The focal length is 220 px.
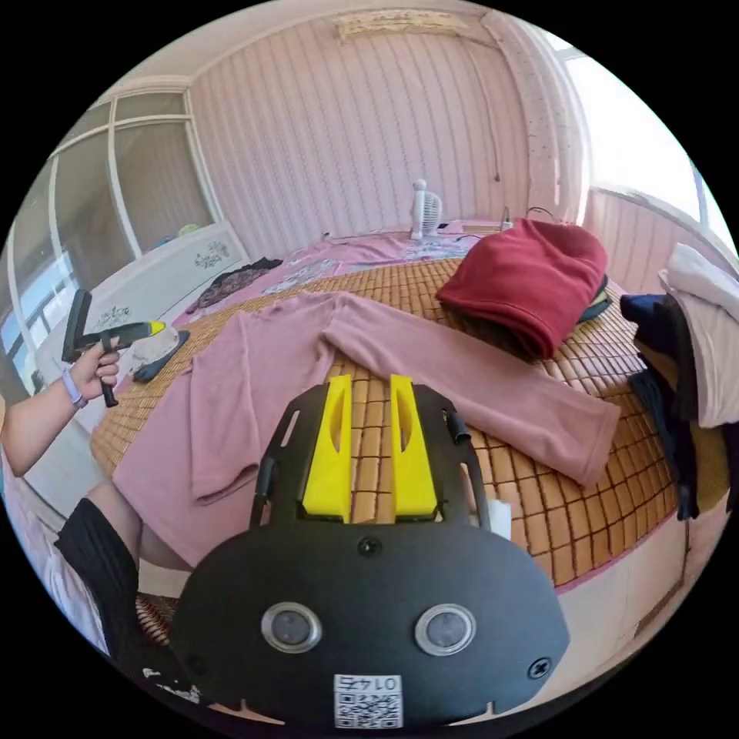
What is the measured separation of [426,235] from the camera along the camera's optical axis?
104.9 cm

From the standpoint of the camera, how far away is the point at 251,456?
10.85 inches

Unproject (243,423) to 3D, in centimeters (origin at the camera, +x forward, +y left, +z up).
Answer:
(32.5, 21.6, -7.8)

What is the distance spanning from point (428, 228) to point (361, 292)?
792 mm

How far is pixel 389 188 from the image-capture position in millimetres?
1384

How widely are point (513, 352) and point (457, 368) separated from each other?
106 millimetres

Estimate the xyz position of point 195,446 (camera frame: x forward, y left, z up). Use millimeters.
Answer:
(302, 315, -124)

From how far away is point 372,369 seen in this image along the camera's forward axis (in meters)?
0.349

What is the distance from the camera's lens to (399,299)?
20.59 inches

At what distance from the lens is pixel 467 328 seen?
38.1 centimetres

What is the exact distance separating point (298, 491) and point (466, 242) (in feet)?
3.860

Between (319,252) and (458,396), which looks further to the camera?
(319,252)

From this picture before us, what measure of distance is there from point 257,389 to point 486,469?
0.395 meters

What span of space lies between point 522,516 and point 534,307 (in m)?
0.261

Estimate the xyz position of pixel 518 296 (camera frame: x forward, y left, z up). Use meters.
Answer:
(0.258, -0.212, 0.115)

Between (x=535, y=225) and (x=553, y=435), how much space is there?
466 millimetres

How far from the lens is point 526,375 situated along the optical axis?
0.868ft

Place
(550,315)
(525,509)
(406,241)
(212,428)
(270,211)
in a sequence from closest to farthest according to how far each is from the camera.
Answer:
(525,509)
(550,315)
(212,428)
(406,241)
(270,211)

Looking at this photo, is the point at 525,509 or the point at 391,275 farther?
the point at 391,275

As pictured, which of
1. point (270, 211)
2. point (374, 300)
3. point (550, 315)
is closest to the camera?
point (550, 315)

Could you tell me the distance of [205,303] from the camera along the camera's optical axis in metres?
1.130

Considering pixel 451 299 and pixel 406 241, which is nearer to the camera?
pixel 451 299

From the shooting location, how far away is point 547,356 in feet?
0.796
